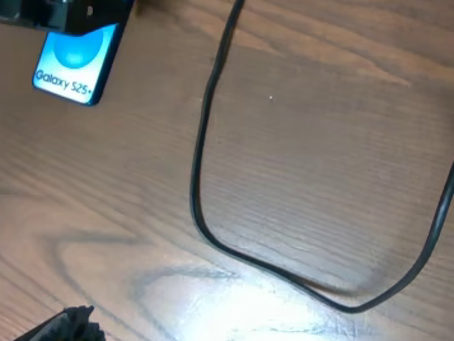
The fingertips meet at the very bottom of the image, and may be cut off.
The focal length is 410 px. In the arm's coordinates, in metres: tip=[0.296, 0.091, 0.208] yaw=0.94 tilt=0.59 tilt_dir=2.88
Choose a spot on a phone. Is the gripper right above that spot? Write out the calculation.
Phone: pixel (75, 60)
Going straight down, the gripper lands at: (353, 260)
Gap right in the image ≈ -0.238 m
Gap up in the image ≈ 0.169 m
Image right, in the arm's axes = (cos(yaw), sin(yaw)) = (cos(0.94), sin(0.94)) = (0.590, 0.808)
Image up, in the arm's axes = (-sin(yaw), cos(yaw)) = (-0.808, 0.590)
Move = gap right × image right + gap up × image up = -0.238 × (0.590, 0.808) + 0.169 × (-0.808, 0.590) = (-0.277, -0.093) m
New position = tip + move = (0.296, 0.091) + (-0.277, -0.093) = (0.019, -0.002) m
Length of the move = √((-0.277)² + (-0.093)²) = 0.292 m
Lined up (within 0.02 m)? 0.292 ≥ 0.02, so no
